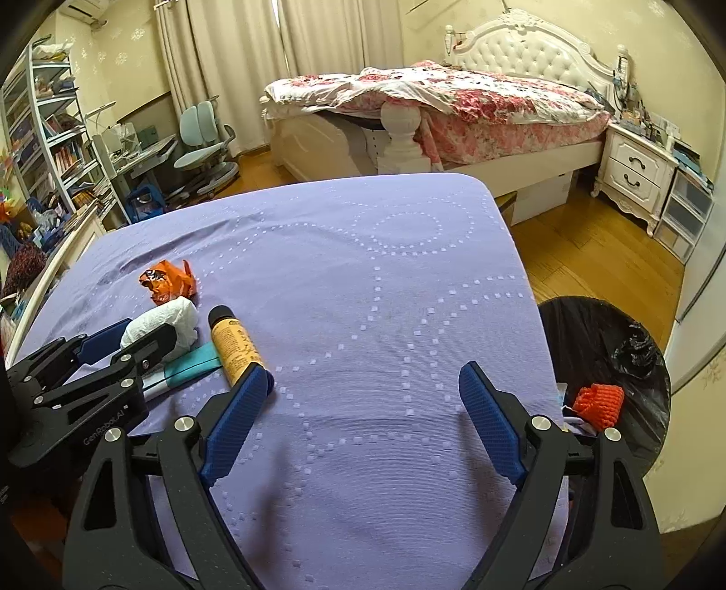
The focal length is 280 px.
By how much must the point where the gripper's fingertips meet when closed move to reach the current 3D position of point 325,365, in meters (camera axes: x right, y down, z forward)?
(-0.023, 0.004, 0.022)

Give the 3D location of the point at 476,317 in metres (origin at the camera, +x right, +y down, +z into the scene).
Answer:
(0.066, 0.014, 0.156)

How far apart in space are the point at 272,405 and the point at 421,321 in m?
0.098

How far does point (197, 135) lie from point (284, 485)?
2620mm

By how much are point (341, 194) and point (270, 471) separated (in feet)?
0.847

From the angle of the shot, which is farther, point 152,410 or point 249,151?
point 249,151

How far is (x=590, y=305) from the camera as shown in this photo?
11.86 inches

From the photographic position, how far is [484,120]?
613 millimetres

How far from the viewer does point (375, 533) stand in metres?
0.087

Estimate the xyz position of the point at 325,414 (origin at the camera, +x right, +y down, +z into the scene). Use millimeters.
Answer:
(-20, 62, 132)

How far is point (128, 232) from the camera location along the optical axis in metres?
0.364

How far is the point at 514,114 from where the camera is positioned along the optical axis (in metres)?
0.662

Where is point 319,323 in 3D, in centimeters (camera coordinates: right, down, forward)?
(-2.8, 1.9, 17.2)

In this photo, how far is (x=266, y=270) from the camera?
0.216m

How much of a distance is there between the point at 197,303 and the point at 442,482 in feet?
0.705

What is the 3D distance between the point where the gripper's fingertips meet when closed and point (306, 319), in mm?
63

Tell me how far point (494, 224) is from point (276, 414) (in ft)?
0.694

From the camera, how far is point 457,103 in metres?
0.583

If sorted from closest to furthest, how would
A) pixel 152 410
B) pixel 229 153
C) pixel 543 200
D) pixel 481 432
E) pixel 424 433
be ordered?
pixel 481 432
pixel 424 433
pixel 152 410
pixel 543 200
pixel 229 153

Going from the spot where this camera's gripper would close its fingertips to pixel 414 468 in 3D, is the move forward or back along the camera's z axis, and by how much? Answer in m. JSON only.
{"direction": "back", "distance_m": 0.023}

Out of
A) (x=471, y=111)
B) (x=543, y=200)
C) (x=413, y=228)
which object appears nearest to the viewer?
(x=413, y=228)

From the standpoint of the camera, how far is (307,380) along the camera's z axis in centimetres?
14.6

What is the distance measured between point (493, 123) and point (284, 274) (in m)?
0.781

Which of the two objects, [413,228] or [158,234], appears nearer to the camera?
[413,228]

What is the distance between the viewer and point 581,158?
1.069 meters

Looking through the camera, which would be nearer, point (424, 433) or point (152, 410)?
point (424, 433)

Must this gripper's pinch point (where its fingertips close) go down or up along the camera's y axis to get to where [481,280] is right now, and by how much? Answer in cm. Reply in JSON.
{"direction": "up", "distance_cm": 4.5}
